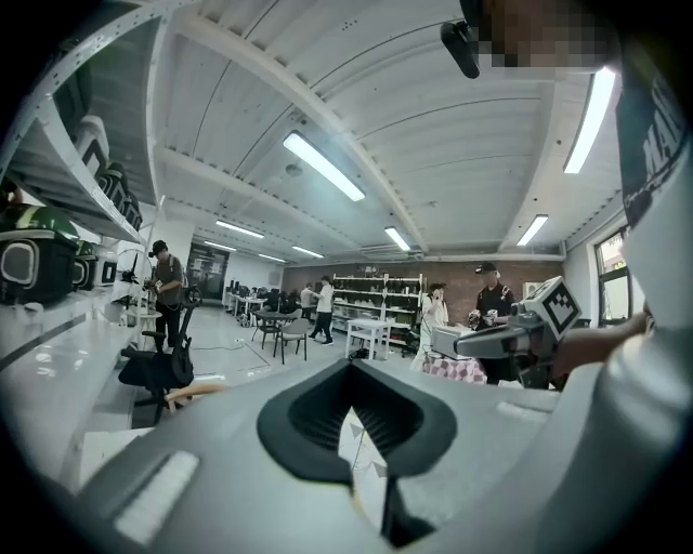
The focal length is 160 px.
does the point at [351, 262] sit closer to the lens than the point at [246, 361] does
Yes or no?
No.

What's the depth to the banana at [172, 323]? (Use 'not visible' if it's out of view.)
not visible

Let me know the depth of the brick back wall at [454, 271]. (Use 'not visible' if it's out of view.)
Estimated at 3.95 m.

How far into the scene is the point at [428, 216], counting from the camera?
Roughly 2.89 m.

